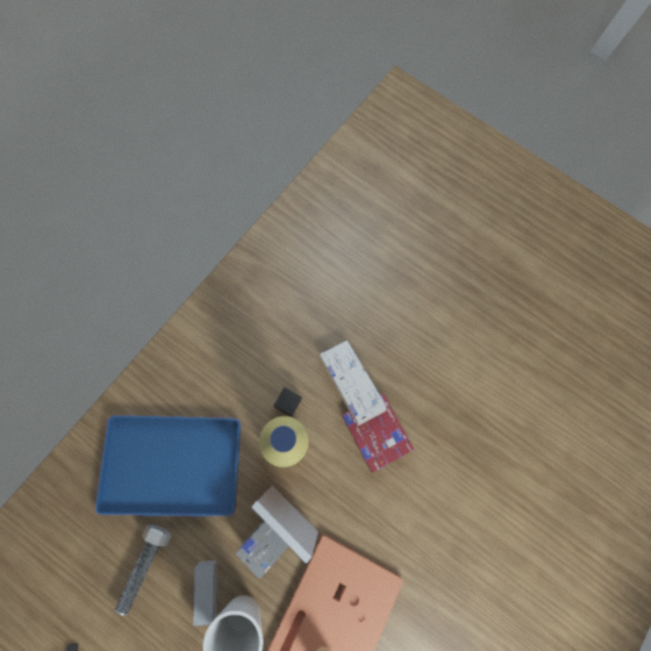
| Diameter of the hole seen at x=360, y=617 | 0.01 m |
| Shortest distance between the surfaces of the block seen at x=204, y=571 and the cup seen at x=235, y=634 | 0.01 m |
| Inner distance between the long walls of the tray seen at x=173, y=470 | 0.13 m |
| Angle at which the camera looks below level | 73° |
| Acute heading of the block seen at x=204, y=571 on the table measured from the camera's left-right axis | 87° |
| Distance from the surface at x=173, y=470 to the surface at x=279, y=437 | 0.23 m |
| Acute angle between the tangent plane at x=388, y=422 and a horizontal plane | 0° |
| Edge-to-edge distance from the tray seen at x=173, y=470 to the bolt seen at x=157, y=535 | 0.01 m |
